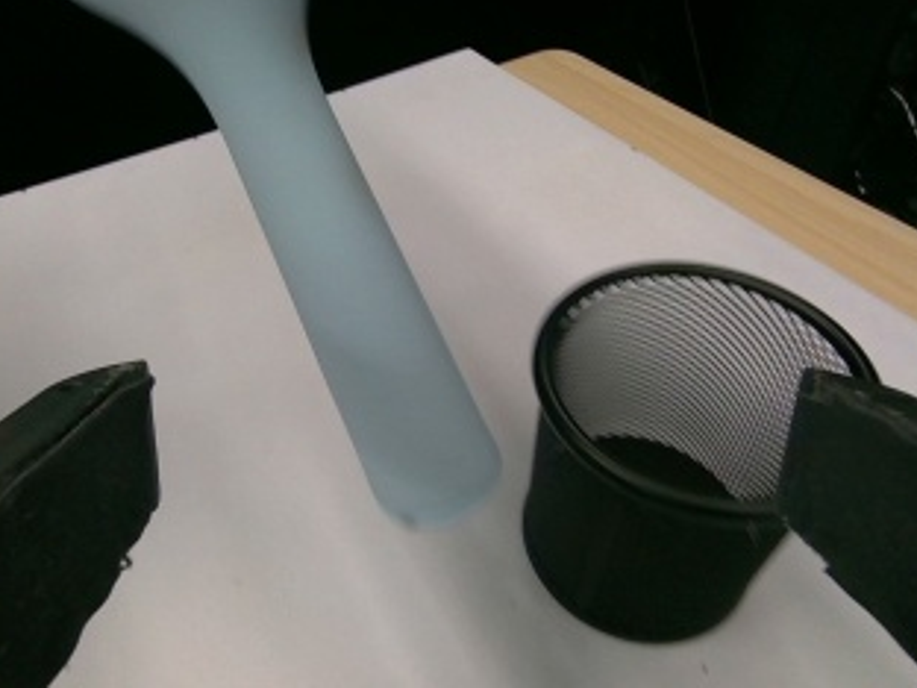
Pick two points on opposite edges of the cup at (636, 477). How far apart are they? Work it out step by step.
True size ≈ 12.6 cm
Opposite edges: (563, 605), (752, 277)
Apparent size = √((752 − 563)² + (605 − 277)²) = 379 px
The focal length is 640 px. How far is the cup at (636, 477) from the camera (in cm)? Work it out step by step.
Depth = focal length × true size / apparent size = 640 × 12.6 / 379 = 21.3 cm
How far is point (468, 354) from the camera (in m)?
0.313
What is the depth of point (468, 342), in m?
0.318
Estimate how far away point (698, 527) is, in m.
0.157
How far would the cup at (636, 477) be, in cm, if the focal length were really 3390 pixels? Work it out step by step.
Depth = focal length × true size / apparent size = 3390 × 12.6 / 379 = 112.7 cm
